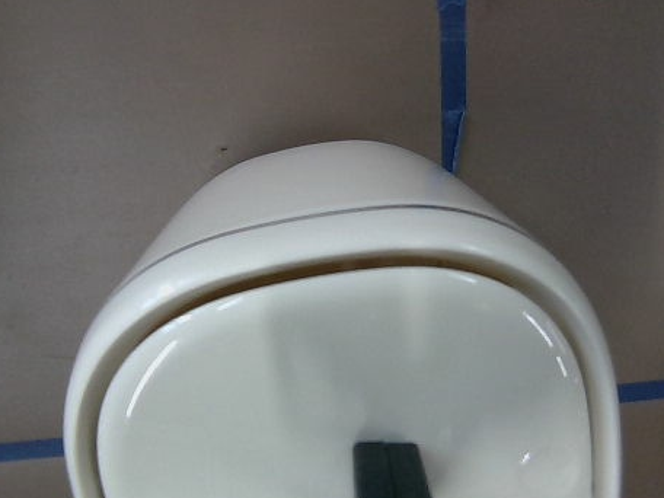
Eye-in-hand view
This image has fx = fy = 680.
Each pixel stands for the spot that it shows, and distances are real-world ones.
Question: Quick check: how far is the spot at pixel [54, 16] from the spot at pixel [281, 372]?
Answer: around 17.3 centimeters

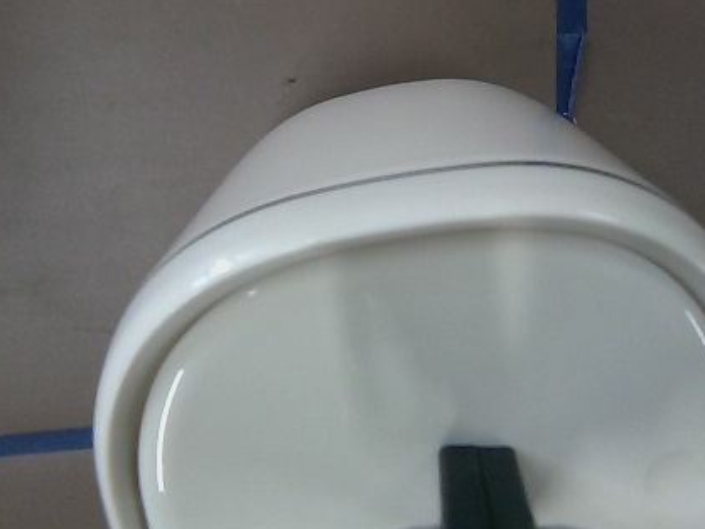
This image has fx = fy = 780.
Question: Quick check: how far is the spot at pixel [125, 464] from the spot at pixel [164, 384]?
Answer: around 1.9 centimeters

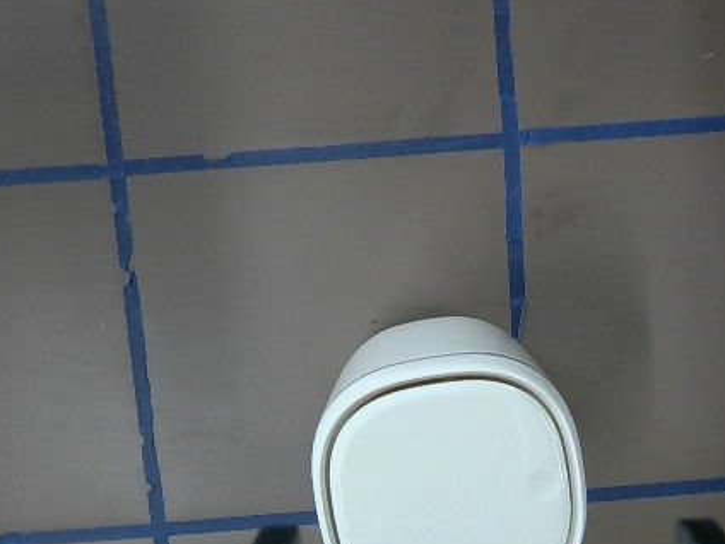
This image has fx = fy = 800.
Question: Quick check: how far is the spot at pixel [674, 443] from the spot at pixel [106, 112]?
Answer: around 41.1 centimeters

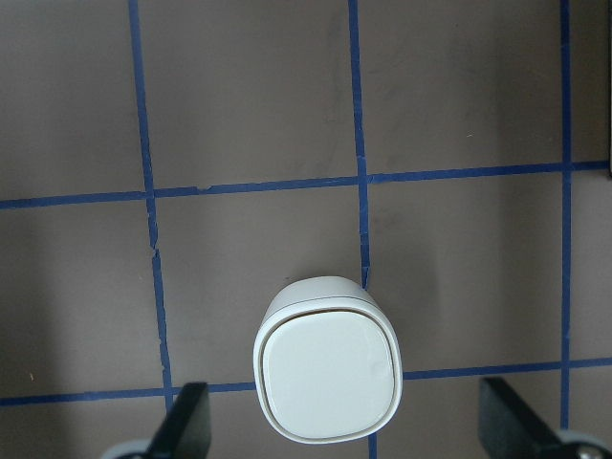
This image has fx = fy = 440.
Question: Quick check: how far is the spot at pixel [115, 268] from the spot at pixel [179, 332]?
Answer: around 10.5 centimeters

